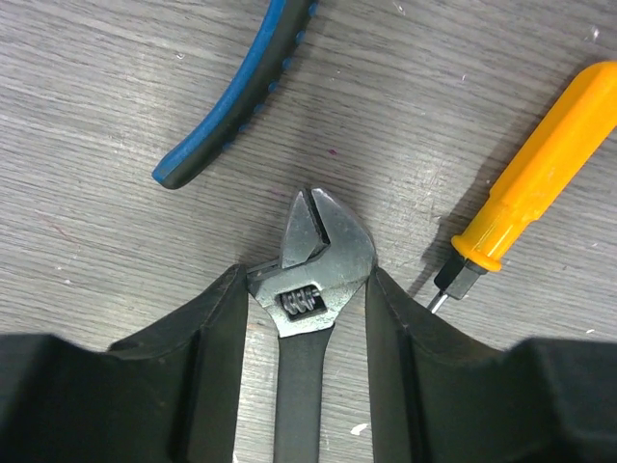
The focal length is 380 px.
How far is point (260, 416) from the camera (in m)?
0.186
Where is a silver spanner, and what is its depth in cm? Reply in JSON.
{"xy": [326, 260], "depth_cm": 13.7}
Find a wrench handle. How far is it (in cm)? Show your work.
Position in the image: (301, 351)
Opposite edges: (277, 393), (321, 395)
Size in the image = sqrt((321 - 277)**2 + (395 - 393)**2) = 44 px
Physical size ~ 2.0 cm
Depth = focal length * physical size / size in the image = 380 * 2.0 / 44 = 17.3 cm
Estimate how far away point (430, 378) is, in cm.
6.3
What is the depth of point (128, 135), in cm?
12.9
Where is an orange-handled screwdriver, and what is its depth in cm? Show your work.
Position in the image: (581, 120)
Opposite edges: (504, 171), (549, 206)
Size in the image = sqrt((549 - 504)**2 + (206 - 171)**2) = 57 px
Physical size ~ 1.8 cm
Depth = focal length * physical size / size in the image = 380 * 1.8 / 57 = 12.0 cm
